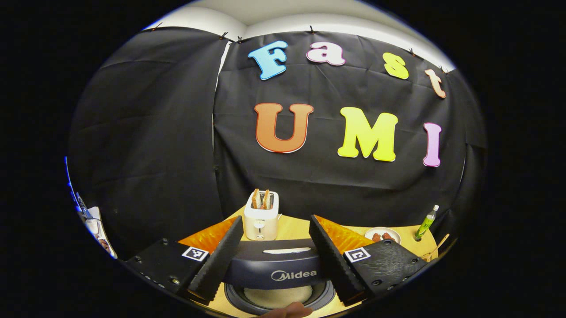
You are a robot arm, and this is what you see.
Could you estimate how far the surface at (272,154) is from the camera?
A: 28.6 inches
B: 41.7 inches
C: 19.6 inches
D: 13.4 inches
A: 28.6 inches
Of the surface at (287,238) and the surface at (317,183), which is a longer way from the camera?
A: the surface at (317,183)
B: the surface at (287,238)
A: the surface at (317,183)
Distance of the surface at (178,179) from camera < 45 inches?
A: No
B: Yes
B: Yes
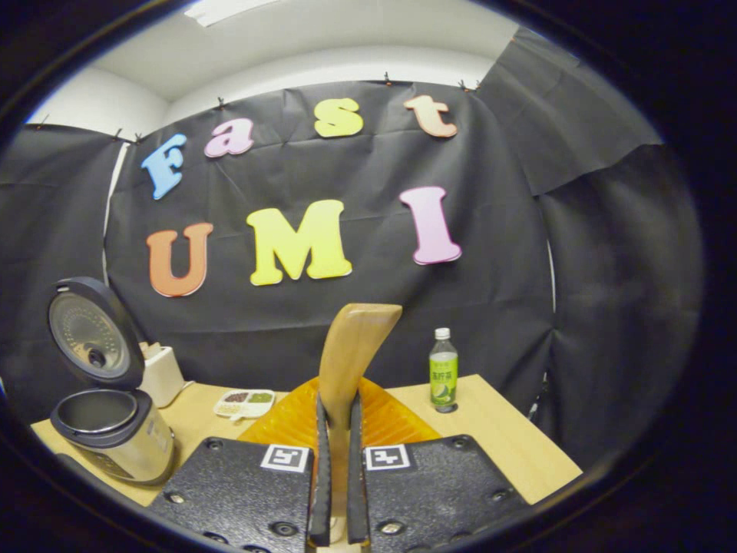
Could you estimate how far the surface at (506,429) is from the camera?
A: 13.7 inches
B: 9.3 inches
A: 13.7 inches
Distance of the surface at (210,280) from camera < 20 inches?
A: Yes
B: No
B: No
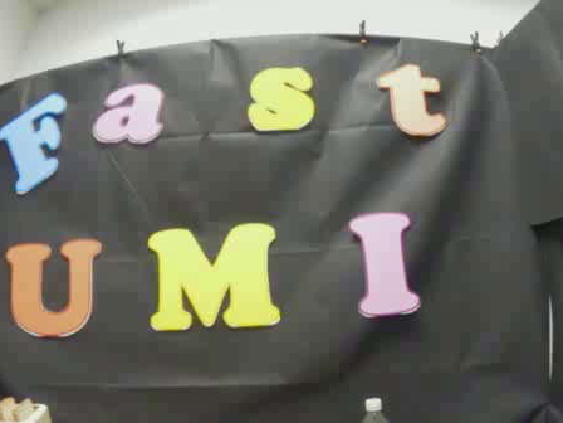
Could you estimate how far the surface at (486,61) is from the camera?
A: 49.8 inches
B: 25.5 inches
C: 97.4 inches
A: 49.8 inches
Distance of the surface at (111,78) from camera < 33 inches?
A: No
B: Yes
A: No
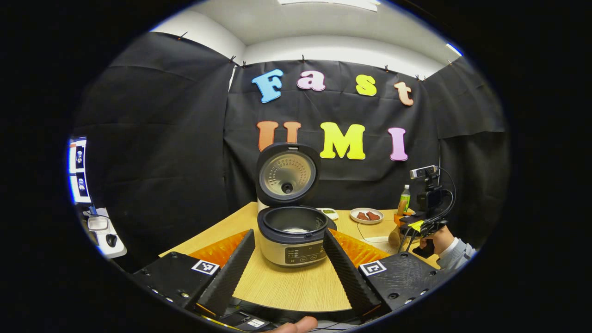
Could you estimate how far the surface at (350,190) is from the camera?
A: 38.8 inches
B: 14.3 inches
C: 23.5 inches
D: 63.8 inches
A: 38.8 inches
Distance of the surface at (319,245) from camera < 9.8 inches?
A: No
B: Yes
A: No
